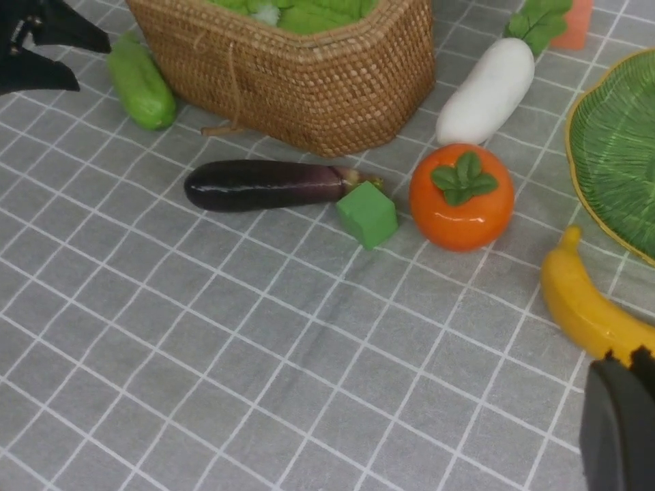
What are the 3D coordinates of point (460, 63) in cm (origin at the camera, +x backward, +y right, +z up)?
(-62.2, 13.5, 18.5)

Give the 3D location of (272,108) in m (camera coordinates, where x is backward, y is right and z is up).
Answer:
(-0.552, -0.048, 0.120)

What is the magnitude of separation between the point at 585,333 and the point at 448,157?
170mm

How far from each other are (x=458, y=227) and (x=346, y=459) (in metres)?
0.19

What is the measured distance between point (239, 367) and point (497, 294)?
0.677 ft

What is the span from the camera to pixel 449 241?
0.48m

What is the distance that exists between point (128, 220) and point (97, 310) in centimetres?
9.1

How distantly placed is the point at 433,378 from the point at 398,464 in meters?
0.07

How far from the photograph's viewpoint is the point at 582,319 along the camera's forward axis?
1.362ft

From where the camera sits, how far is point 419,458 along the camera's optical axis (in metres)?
0.42

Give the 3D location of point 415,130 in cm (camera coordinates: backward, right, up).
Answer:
(-58.2, 8.3, 10.9)

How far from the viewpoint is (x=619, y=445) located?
0.08 metres

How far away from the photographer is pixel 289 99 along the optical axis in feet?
1.72

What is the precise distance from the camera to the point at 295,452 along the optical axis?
437 mm

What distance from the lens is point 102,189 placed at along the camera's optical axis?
2.009ft

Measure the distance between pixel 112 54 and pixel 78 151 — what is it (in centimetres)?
10.5

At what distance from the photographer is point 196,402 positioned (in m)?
0.47

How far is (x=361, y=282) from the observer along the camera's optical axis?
1.647 ft
